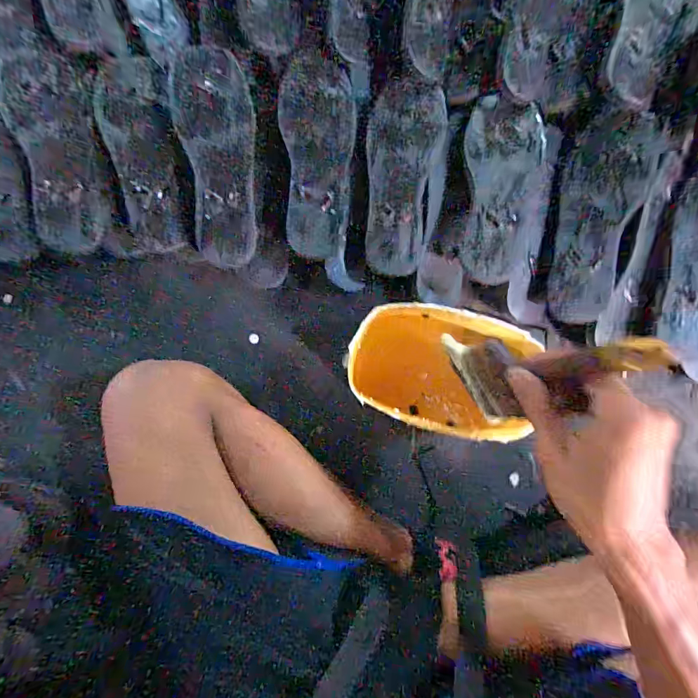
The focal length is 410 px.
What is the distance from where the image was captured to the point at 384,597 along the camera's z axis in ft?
1.34

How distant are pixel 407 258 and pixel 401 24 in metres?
0.28

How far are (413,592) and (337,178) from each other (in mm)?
454

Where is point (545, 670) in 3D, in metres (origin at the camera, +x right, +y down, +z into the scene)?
(0.161, 0.265, 0.340)

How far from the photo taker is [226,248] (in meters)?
0.48

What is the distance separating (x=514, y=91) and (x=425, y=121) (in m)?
0.11

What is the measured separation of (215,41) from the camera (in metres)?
0.51

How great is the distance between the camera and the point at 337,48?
498 millimetres

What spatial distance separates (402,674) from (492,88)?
2.065 ft

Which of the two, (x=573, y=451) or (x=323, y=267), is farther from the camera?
(x=323, y=267)

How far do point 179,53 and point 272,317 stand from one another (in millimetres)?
344

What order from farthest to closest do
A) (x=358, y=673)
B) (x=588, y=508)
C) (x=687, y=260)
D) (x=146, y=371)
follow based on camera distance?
(x=687, y=260), (x=146, y=371), (x=358, y=673), (x=588, y=508)

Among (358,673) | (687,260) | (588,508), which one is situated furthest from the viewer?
(687,260)

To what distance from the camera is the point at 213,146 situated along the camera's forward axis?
478mm

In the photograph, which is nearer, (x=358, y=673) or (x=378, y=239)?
(x=358, y=673)

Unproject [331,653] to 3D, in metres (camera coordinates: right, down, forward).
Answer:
(-0.016, 0.277, 0.376)

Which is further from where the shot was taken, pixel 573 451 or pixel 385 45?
pixel 385 45

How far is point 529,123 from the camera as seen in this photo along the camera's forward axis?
489mm

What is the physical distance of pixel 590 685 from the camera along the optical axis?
32.0cm

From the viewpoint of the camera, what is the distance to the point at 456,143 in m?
0.49

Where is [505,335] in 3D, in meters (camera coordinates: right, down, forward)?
(0.160, -0.014, 0.424)

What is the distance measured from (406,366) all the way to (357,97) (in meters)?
0.33

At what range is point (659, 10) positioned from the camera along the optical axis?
0.48 metres
